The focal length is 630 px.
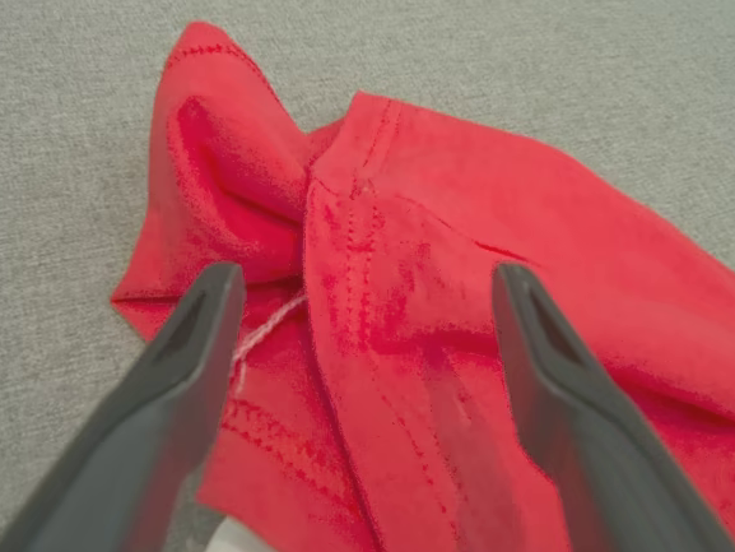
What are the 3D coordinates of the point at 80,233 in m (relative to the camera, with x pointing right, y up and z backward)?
(-0.081, 0.012, -0.174)

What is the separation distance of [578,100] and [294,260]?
0.566ft

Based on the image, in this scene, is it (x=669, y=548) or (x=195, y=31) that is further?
(x=195, y=31)

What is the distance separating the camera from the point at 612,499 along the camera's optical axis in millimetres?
69

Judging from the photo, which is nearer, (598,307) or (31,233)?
(598,307)

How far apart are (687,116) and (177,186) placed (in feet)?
0.781

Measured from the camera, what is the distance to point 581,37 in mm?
297

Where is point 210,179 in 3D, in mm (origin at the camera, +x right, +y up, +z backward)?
(-37, 23, -148)

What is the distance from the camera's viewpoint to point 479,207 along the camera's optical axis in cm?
17.5

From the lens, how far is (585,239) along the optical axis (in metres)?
0.182

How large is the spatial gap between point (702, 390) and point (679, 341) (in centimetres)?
1.2

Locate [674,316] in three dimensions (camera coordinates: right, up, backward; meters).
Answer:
(0.071, -0.009, -0.146)

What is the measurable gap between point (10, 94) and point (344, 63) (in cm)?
11.8

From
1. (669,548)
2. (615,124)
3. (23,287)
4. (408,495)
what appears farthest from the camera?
(615,124)

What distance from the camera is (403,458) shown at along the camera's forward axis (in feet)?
0.434

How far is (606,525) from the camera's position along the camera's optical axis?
6.8 centimetres

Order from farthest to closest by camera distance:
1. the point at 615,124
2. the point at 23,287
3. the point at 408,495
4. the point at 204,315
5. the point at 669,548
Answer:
the point at 615,124
the point at 23,287
the point at 408,495
the point at 204,315
the point at 669,548

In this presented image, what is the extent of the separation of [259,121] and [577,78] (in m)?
0.182

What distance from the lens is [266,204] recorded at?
0.486 feet

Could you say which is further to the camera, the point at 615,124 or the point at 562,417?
the point at 615,124

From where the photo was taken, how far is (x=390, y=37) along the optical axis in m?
0.258

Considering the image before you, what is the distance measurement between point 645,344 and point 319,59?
0.161 m

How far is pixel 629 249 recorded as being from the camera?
185 mm
